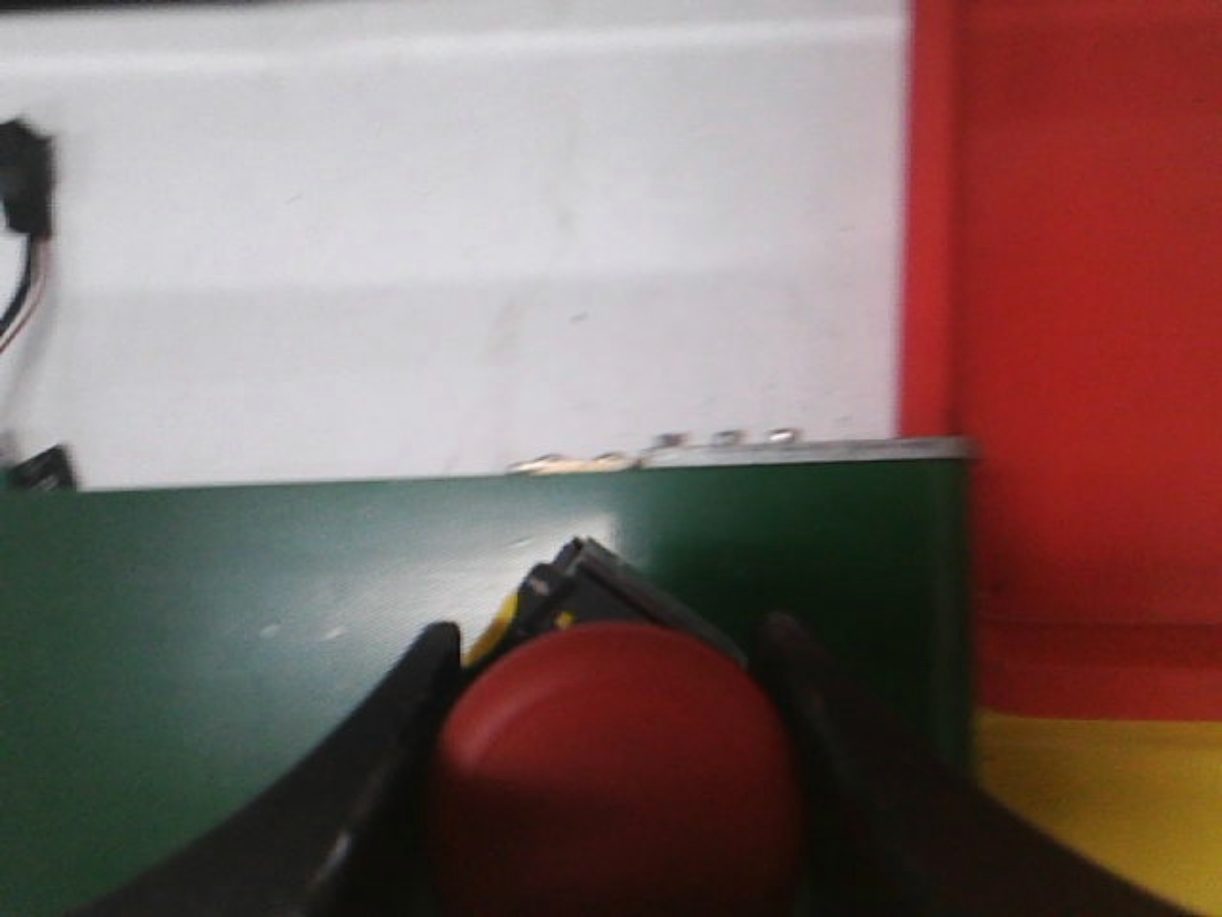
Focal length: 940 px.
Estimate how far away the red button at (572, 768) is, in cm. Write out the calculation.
Real span ≈ 3.4 cm
Edge pixels: (432, 768), (793, 768)
Apparent span = 793 - 432 = 361 px
Depth = focal length · real span / apparent span = 940 · 3.4 / 361 = 8.9 cm
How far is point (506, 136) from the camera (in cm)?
32.0
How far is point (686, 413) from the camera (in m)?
0.299
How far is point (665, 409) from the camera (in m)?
0.300
